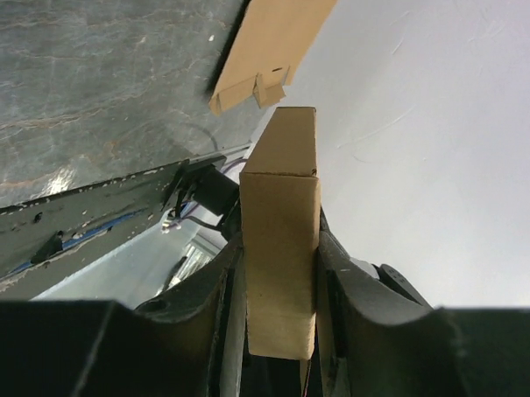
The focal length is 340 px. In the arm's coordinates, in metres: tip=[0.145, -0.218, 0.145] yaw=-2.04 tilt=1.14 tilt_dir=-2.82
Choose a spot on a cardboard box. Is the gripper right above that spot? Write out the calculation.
Cardboard box: pixel (279, 182)
Spot straight below the gripper: (8, 59)
Error right in the image ~ 0.018 m
Error up in the image ~ 0.038 m (as if seen from straight overhead; perspective puts the point's pixel below the landing spot)
Image right, in the arm's axes = (cos(yaw), sin(yaw)) = (cos(-2.04), sin(-2.04)) = (-0.452, -0.892)
Image up, in the arm's axes = (-sin(yaw), cos(yaw)) = (0.892, -0.452)
Move = error right * image right + error up * image up = 0.018 * (-0.452, -0.892) + 0.038 * (0.892, -0.452) = (0.026, -0.033) m
New position = tip + move = (0.145, -0.218) + (0.026, -0.033) = (0.171, -0.251) m
Length of the move = sqrt(0.026**2 + (-0.033)**2) = 0.042 m
Lined up (within 0.02 m)? 0.042 >= 0.02, so no
